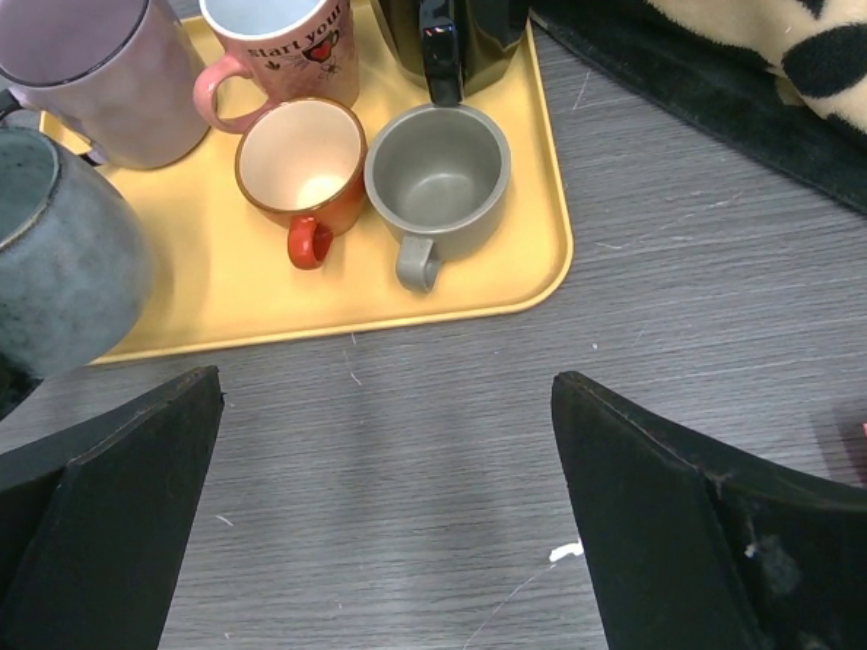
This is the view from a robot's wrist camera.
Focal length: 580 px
- Imagine a barrier running down the right edge of the frame. Which would be nearer to it sideways, the pink cup at [278, 13] or the tiny grey cup at [437, 168]?
a: the tiny grey cup
b: the pink cup
- a: the tiny grey cup
- If this image were a map with north pointing up, which of the tiny grey cup at [437, 168] or the pink cup at [278, 13] would lie further north?
a: the tiny grey cup
b: the pink cup
- b: the pink cup
- Turn the photo upside down with a half-turn. Is the tiny grey cup at [437, 168] then to the right or left of the pink cup at [278, 13]?
a: left
b: right
- a: left
